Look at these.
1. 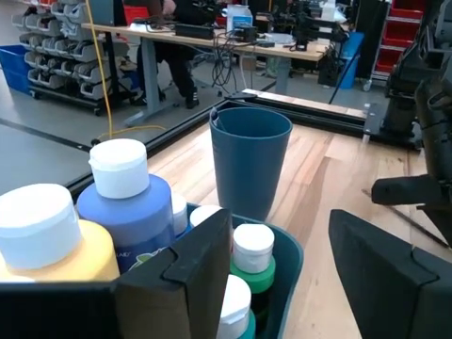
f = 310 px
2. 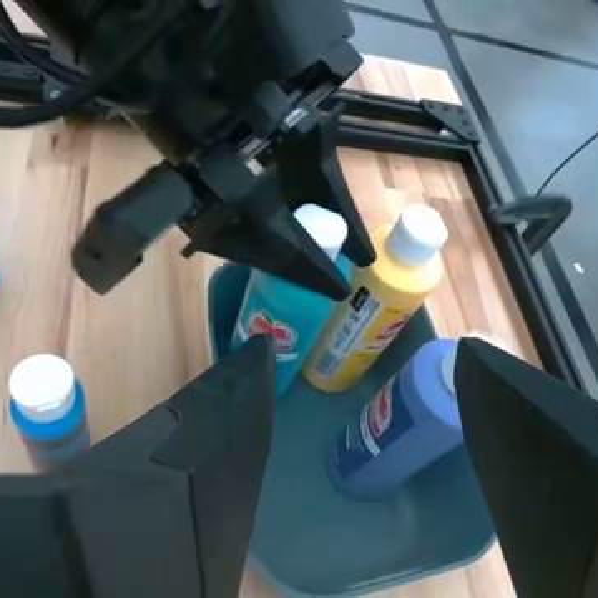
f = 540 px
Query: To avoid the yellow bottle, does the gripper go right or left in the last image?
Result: Left
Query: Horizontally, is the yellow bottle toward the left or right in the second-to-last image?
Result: Left
